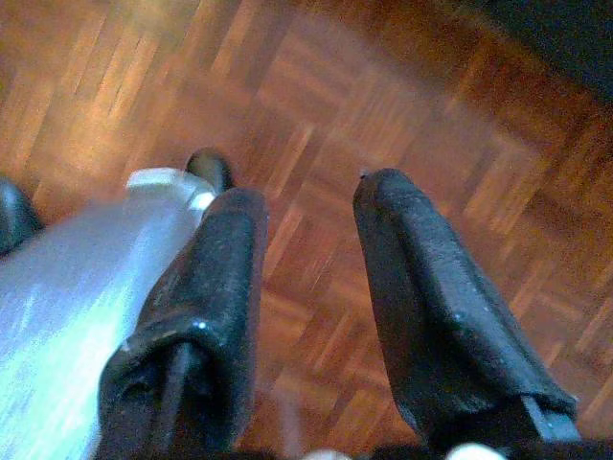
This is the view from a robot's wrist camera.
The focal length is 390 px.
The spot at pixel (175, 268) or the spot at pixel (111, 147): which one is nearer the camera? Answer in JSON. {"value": "spot at pixel (175, 268)"}
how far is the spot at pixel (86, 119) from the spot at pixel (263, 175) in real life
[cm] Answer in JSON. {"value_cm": 28}
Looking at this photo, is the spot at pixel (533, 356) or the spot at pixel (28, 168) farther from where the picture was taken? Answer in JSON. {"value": "spot at pixel (28, 168)"}
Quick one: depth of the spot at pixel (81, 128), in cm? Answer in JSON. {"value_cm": 58}
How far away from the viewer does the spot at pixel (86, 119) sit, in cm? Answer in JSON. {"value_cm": 58}
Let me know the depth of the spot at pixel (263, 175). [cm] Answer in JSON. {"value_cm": 64}
